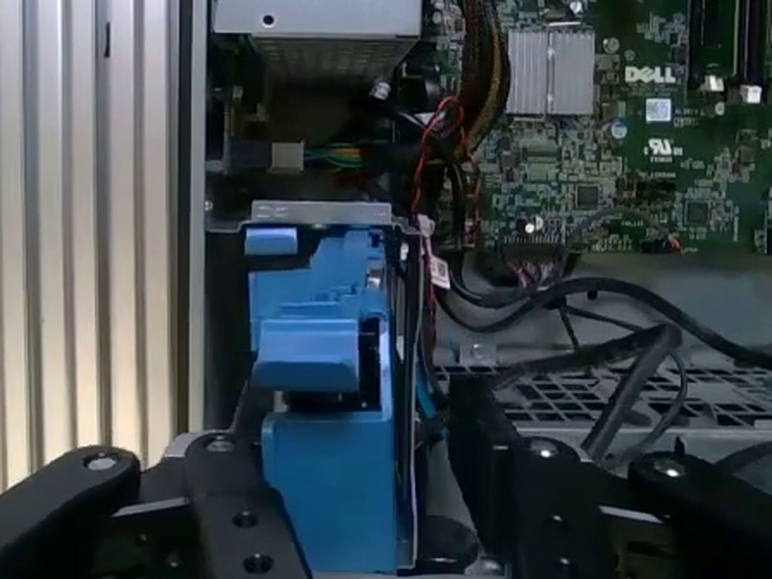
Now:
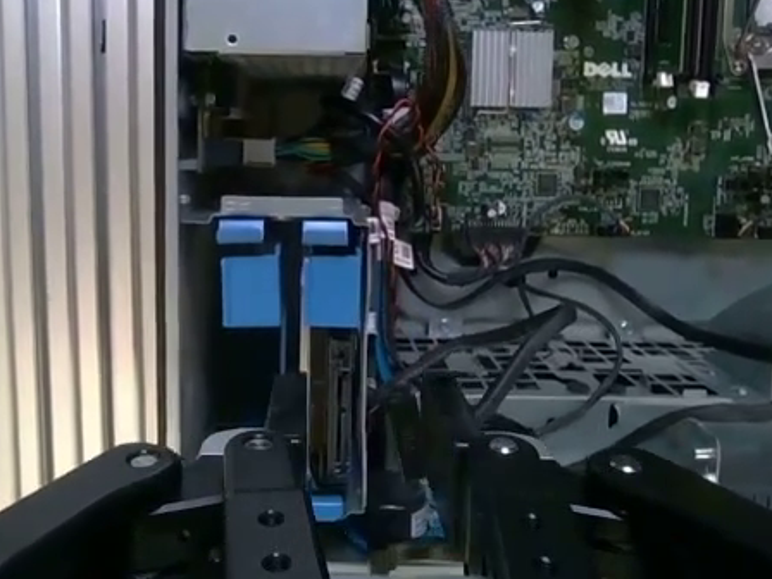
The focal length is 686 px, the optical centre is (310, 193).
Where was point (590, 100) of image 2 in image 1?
[632, 107]
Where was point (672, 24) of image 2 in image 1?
[722, 25]
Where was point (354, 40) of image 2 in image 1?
[405, 21]
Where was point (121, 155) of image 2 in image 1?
[125, 168]
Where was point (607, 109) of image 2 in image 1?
[650, 117]
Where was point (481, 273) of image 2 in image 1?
[519, 293]
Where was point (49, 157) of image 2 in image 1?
[46, 169]
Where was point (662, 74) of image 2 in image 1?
[711, 78]
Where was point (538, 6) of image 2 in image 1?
[576, 6]
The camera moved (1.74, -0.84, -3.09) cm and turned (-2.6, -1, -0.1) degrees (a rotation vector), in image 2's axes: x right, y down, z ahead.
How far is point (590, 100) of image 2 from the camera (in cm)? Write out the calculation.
Match in image 1: (632, 107)
Lens distortion: small
Without the rotation = (632, 107) rotated by (2.6, 1, 0.1) degrees = (649, 75)
Shift in x = 649 - 590 = 59 px
Pixels from centre = 649 - 310 = 339 px
Depth = (focal length * move right - pixels from centre * move ahead) / shift = (686 * 1.74 - 339 * (-3.09)) / 59 = (1193.64 - (-1047.51)) / 59 = 2241.15 / 59 = 38.0 cm
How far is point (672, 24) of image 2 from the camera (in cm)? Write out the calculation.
Match in image 1: (722, 25)
Lens distortion: small
Without the rotation = (722, 25) rotated by (2.6, 1, 0.1) degrees = (744, -10)
Shift in x = 744 - 672 = 72 px
Pixels from centre = 744 - 310 = 434 px
Depth = (focal length * move right - pixels from centre * move ahead) / shift = (686 * 1.74 - 434 * (-3.09)) / 72 = (1193.64 - (-1341.06)) / 72 = 2534.7 / 72 = 35.2 cm
